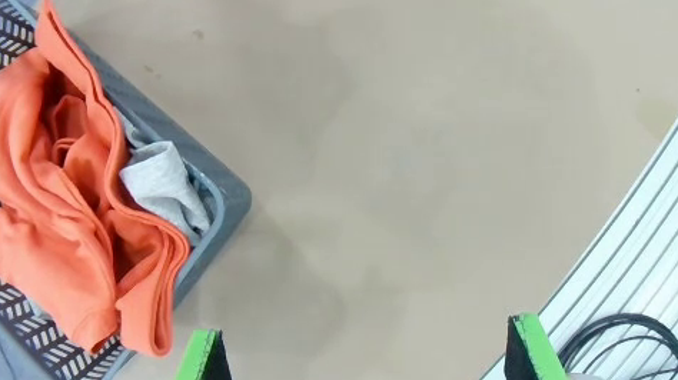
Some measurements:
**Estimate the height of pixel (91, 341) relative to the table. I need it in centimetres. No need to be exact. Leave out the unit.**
15

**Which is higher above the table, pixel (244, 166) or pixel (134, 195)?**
pixel (134, 195)

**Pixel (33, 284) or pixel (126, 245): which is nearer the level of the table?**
pixel (126, 245)

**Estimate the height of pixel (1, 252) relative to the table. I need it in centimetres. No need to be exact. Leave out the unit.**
13

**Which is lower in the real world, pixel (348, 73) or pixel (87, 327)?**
pixel (348, 73)

